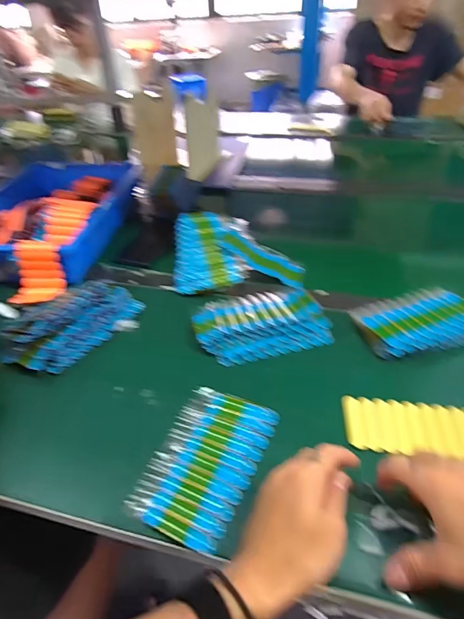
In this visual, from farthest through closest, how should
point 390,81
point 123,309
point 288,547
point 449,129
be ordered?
point 390,81, point 449,129, point 123,309, point 288,547

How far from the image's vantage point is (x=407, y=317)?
519 mm

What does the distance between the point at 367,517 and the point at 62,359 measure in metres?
0.389

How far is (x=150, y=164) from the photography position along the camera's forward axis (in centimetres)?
106.5

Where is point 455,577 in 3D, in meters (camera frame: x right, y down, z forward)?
(0.154, 0.184, 0.282)

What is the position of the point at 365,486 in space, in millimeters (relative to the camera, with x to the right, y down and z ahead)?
(123, 162, 371)

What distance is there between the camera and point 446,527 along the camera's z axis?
0.291 metres

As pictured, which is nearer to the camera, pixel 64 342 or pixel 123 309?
pixel 64 342

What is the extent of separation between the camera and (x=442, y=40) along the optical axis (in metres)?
1.589

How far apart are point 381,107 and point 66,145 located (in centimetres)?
122.4

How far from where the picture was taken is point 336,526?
0.303 m

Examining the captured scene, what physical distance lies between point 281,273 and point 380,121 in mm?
992

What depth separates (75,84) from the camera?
1759 millimetres

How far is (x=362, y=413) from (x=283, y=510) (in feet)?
0.561

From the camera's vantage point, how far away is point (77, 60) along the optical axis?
1908 mm

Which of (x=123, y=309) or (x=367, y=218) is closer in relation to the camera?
(x=123, y=309)

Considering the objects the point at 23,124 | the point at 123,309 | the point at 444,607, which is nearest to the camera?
the point at 444,607

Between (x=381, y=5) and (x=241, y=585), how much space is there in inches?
81.04

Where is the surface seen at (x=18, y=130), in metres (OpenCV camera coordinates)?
(-0.851, -0.716, 1.500)

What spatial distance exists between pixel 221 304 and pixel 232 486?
0.842ft

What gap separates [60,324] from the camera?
0.516 m

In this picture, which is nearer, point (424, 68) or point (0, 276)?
point (0, 276)

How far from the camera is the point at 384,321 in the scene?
1.699 feet
